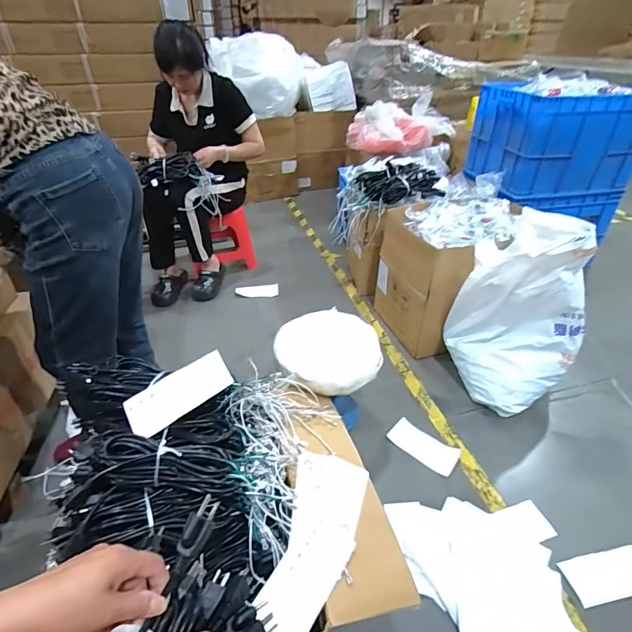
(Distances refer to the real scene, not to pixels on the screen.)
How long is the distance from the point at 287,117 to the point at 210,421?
243.2cm

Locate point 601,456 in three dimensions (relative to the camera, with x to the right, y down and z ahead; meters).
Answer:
(0.807, 0.397, 1.126)

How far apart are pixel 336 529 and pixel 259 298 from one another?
1249mm

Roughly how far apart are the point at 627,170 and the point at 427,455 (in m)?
1.654

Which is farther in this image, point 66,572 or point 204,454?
point 204,454

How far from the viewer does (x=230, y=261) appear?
2.002 meters

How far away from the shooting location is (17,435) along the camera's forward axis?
40.56 inches

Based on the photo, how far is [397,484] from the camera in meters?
1.033

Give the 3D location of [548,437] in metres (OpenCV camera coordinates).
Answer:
(0.681, 0.357, 1.164)

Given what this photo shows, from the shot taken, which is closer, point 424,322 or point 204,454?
point 204,454

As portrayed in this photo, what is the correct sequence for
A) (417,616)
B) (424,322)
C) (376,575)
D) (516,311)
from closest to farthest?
(376,575), (417,616), (516,311), (424,322)

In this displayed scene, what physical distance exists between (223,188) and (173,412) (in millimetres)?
1242

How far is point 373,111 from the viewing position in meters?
2.390

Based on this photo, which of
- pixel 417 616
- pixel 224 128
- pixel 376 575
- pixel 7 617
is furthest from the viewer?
pixel 224 128

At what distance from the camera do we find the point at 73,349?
88.0cm

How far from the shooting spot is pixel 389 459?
110.0 centimetres

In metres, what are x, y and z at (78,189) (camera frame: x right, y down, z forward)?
(-0.416, -0.221, 0.695)

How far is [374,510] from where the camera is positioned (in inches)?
29.32

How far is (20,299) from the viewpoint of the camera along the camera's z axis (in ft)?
3.821

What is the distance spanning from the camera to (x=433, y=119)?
7.881ft

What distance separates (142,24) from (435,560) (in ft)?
7.803

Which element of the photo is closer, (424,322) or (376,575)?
(376,575)

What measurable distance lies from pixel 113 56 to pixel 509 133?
1842mm
